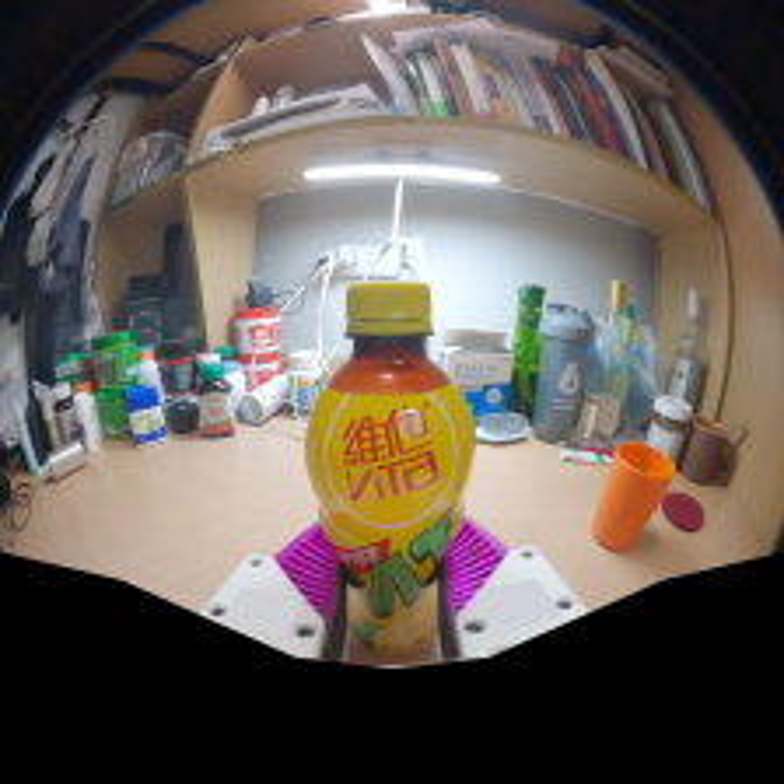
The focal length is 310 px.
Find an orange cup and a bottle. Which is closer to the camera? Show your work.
Orange cup: at (638, 488), depth ≈ 18.9 cm
Bottle: at (390, 435), depth ≈ 7.7 cm
Comparison: 7.7 < 18.9
Answer: bottle
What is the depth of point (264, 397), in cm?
47.5
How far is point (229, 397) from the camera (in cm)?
41.2
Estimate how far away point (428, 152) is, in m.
0.345
